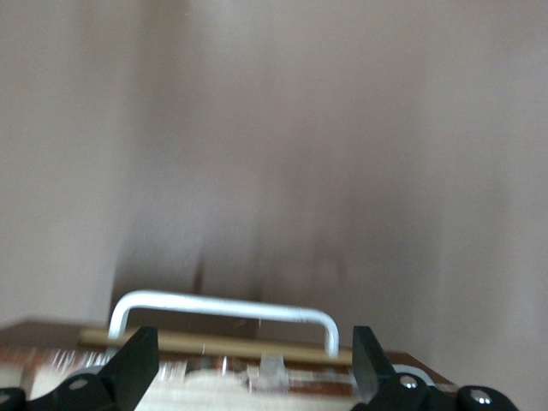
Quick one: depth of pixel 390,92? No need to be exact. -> 44 cm
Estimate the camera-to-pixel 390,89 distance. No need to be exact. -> 44 cm
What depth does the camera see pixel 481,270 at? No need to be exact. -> 43 cm
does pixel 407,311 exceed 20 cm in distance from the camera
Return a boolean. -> True
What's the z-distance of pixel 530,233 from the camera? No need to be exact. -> 44 cm
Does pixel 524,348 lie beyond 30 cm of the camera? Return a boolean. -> True
